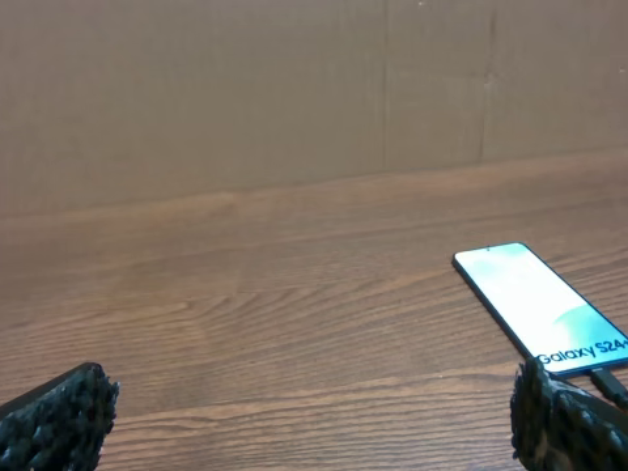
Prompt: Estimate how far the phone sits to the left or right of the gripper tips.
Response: 18.2 cm right.

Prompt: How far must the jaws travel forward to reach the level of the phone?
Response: Around 18.4 cm.

